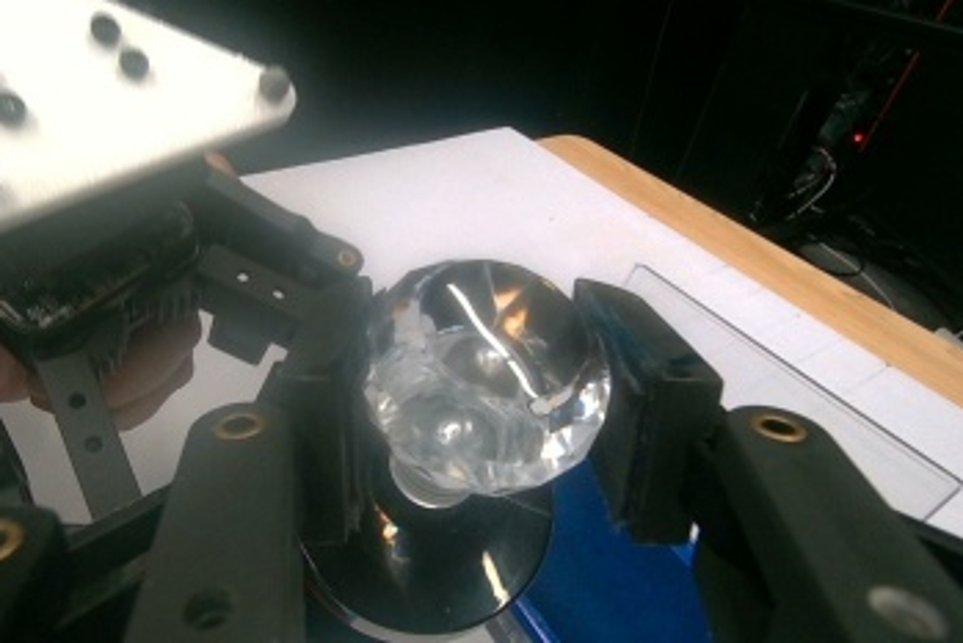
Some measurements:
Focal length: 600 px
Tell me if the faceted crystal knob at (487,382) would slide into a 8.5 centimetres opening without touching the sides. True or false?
True
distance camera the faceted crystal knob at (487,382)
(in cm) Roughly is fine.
9 centimetres.
